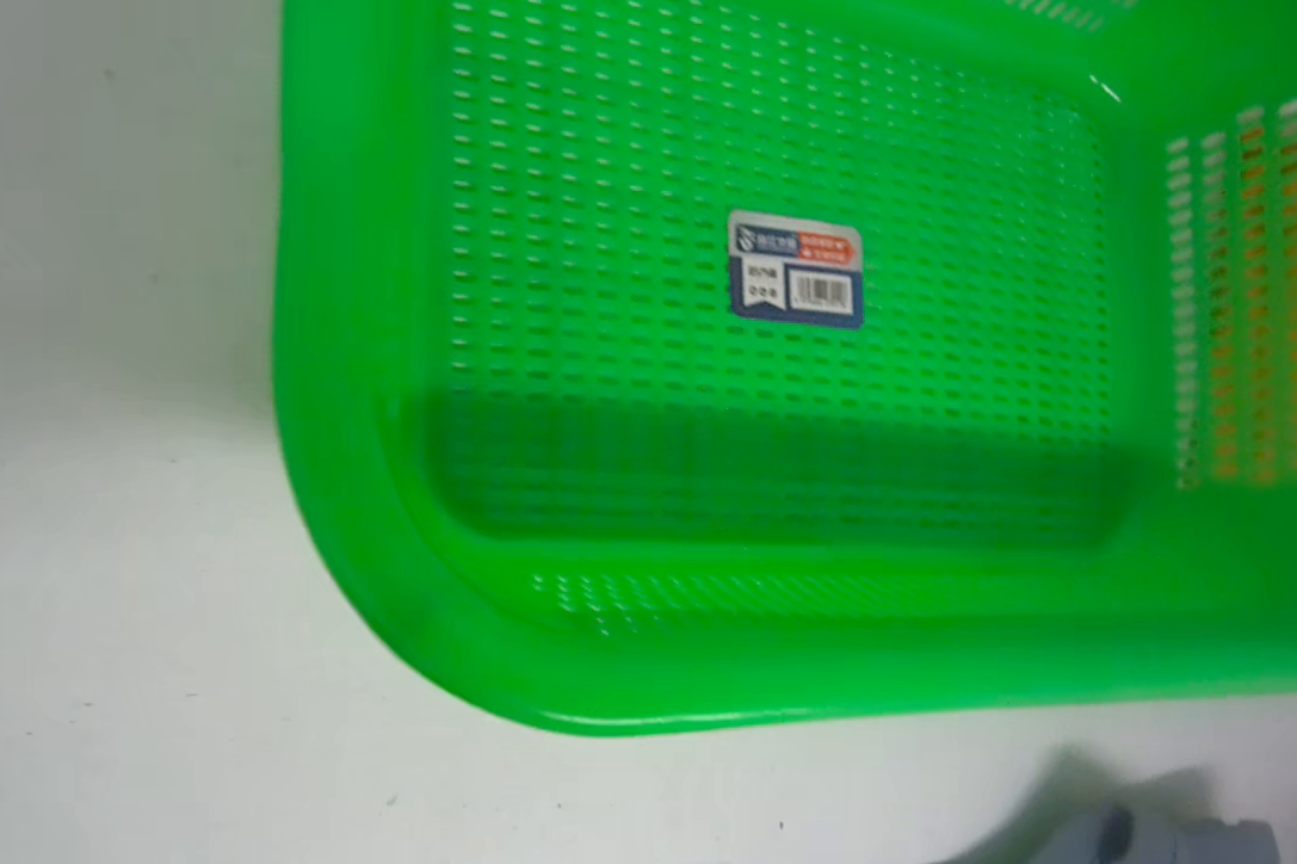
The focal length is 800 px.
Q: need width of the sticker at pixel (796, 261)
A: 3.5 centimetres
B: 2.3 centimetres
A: A: 3.5 centimetres
